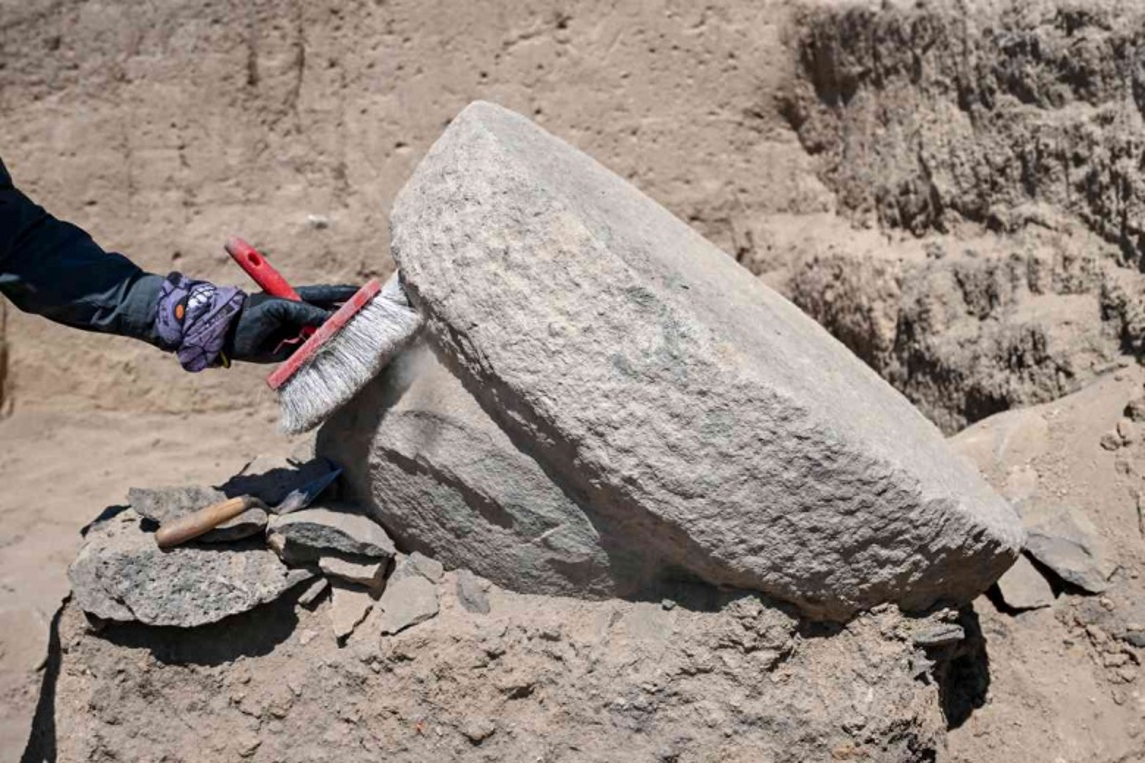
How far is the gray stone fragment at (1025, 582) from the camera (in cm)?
273.6
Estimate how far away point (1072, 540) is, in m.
2.736
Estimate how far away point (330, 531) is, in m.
2.541
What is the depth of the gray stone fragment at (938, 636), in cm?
241.6
